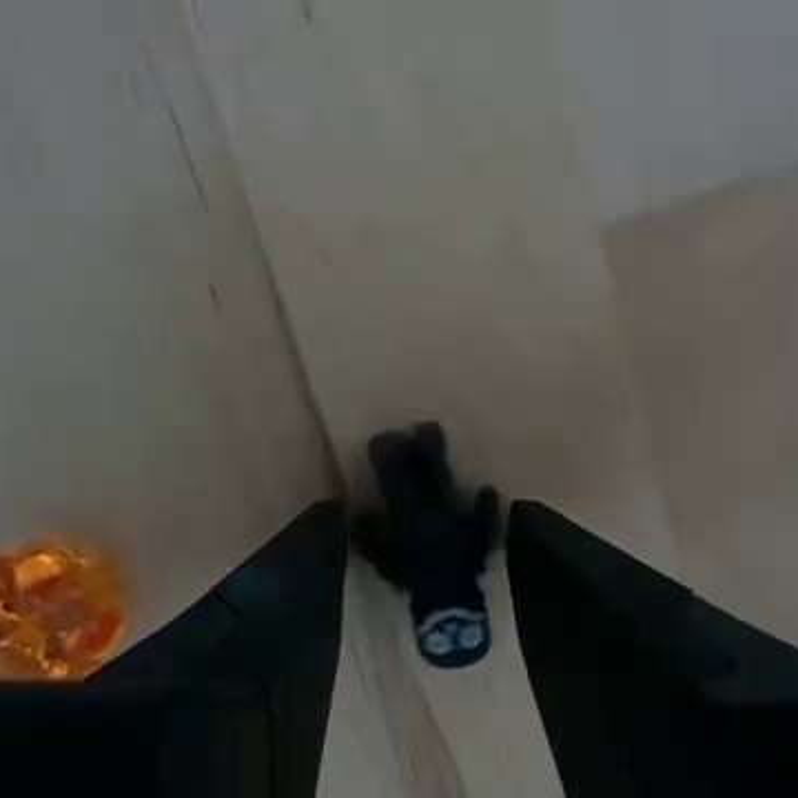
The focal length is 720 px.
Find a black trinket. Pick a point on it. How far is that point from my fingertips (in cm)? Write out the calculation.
Where the fingertips would meet: at (427, 523), depth ≈ 10.9 cm
Black trinket: at (431, 544), depth ≈ 9.9 cm
Ahead = object depth - fingertip depth = 9.9 - 10.9 = -1.0 cm
Right of the fingertips ≈ 0.0 cm
Down from the fingertips ≈ 0.1 cm
Straight-line distance = √(ahead² + right² + down²) = √((-1.0)² + 0.0² + 0.1²) = 1.0 cm
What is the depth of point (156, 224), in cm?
9.2
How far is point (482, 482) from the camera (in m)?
0.10
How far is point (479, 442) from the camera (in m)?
0.10
